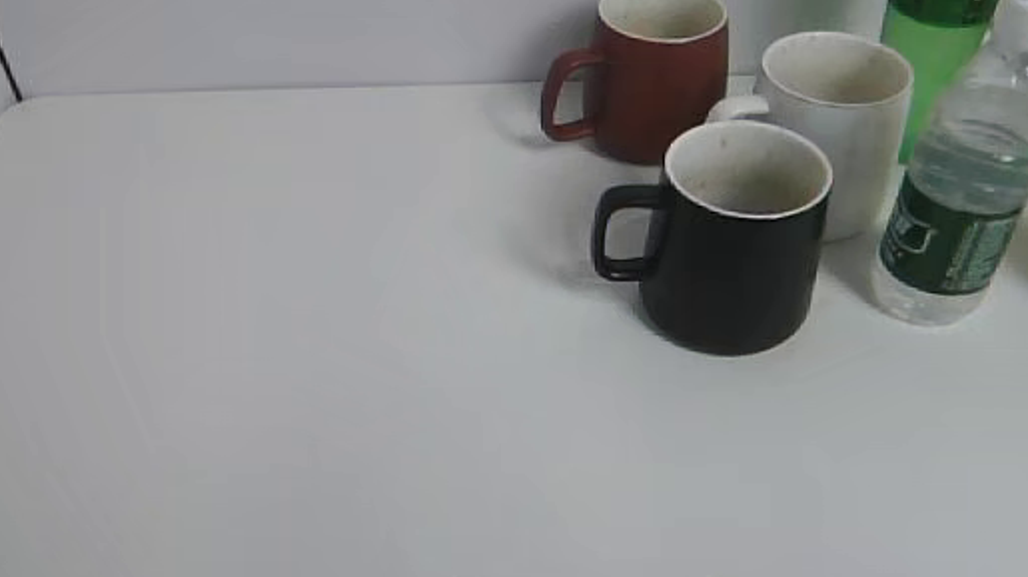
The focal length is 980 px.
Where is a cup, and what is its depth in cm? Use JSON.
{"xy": [659, 46], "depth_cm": 56.4}
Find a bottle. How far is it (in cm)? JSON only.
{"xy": [983, 146], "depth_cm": 45.0}
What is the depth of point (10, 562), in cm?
40.3
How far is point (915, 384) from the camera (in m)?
0.485
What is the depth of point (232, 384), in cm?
47.5
